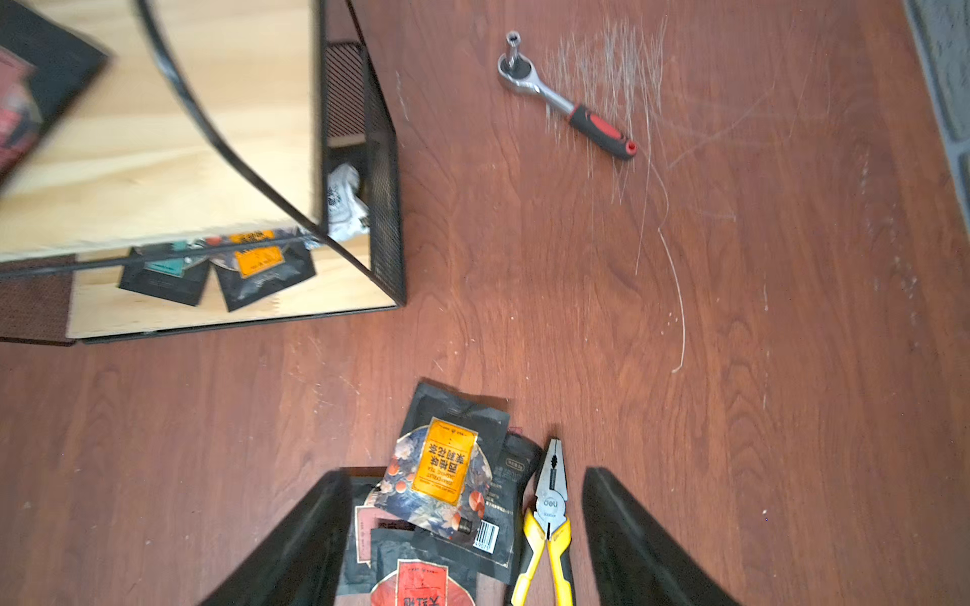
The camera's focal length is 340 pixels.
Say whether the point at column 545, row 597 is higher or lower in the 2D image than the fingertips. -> lower
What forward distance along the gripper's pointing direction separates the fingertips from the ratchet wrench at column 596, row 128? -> 28 cm
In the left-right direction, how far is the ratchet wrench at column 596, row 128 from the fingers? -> 11 cm to the right
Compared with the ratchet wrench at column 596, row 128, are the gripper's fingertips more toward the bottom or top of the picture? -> bottom
